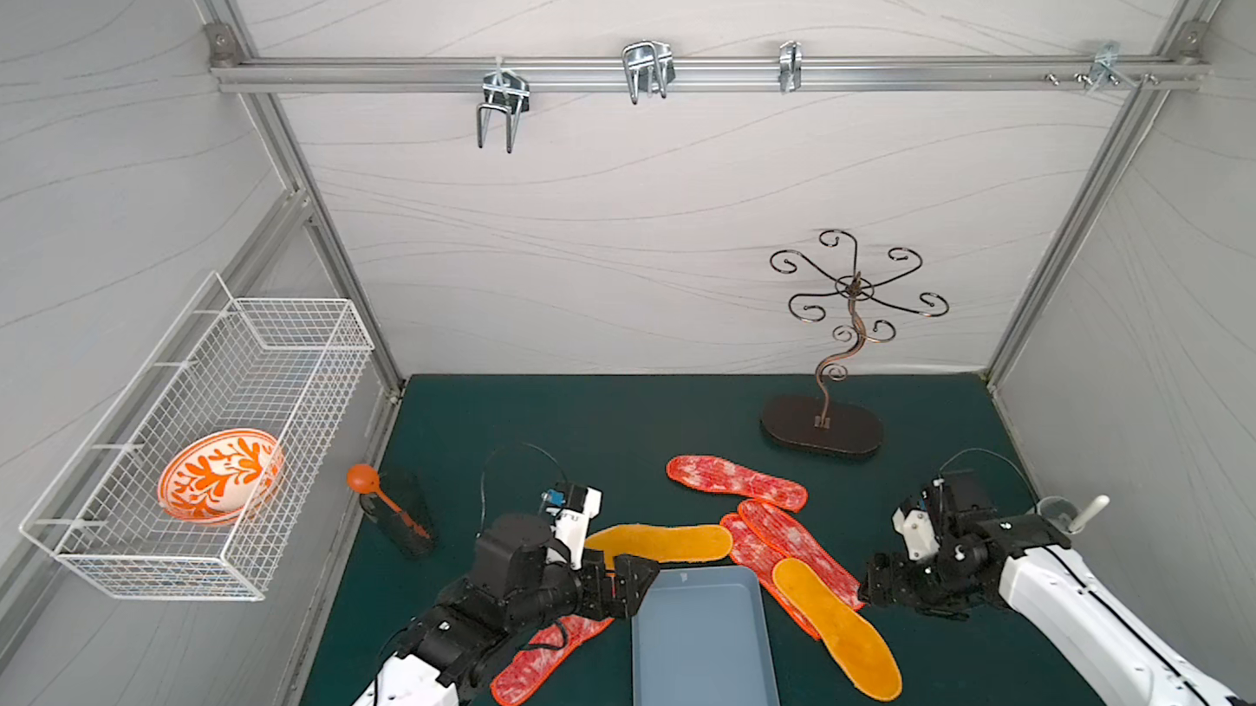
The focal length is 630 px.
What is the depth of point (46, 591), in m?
0.542
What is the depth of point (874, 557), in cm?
78.9
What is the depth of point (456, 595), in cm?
60.6
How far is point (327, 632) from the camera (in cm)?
92.5
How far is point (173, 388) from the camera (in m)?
0.680
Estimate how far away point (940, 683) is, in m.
0.869
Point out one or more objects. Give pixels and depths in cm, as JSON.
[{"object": "white wire basket", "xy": [196, 487], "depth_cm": 65.8}, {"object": "bronze scroll jewelry stand", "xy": [808, 421], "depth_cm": 115.4}, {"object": "red insole under", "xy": [745, 551], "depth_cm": 99.5}, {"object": "orange patterned bowl", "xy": [218, 476], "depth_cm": 67.5}, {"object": "red insole top", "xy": [697, 472], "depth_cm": 109.2}, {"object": "aluminium top rail", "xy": [230, 75], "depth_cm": 79.0}]
